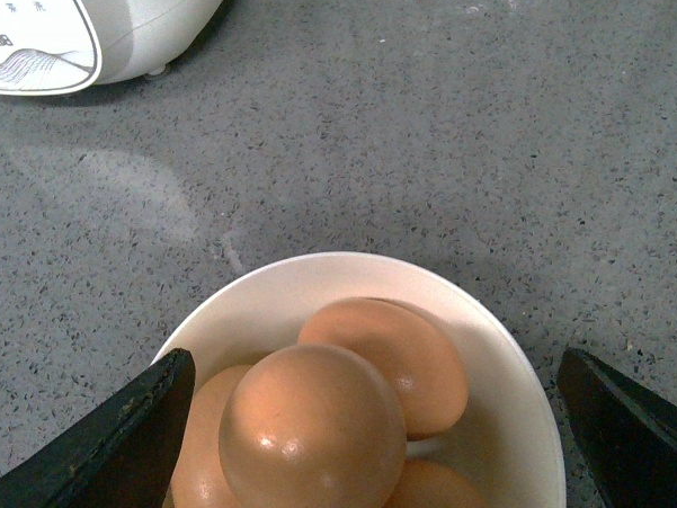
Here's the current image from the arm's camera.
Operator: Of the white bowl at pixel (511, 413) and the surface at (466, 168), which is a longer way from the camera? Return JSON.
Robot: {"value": "surface at (466, 168)"}
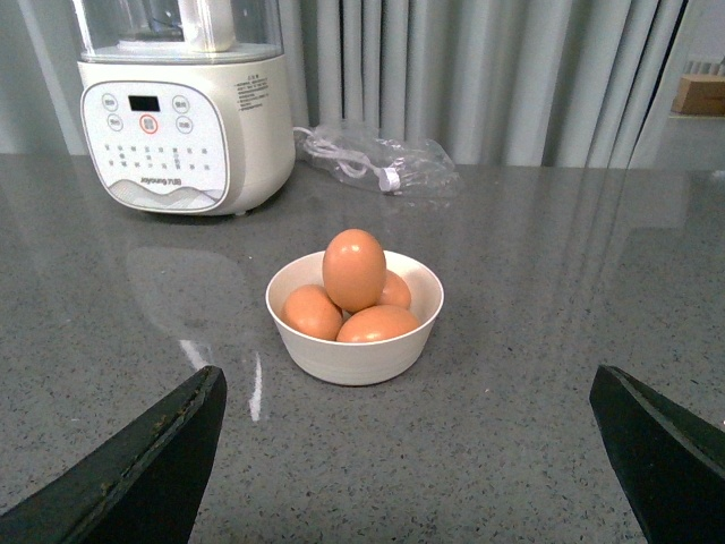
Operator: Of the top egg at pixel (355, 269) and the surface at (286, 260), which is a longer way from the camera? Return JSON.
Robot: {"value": "surface at (286, 260)"}
